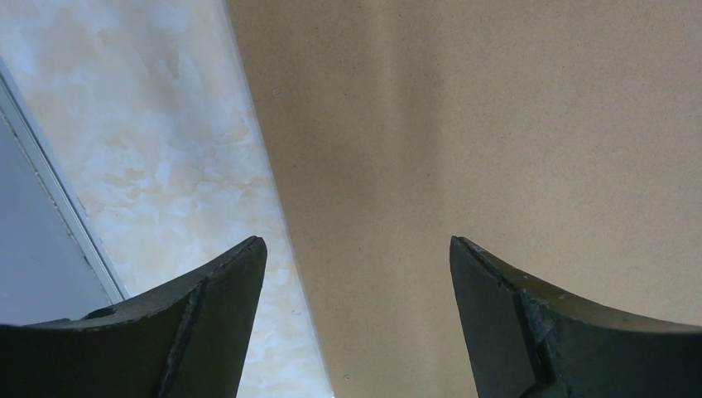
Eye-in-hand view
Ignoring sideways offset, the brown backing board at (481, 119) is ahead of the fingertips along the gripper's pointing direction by 2.8 in.
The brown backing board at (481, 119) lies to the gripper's right.
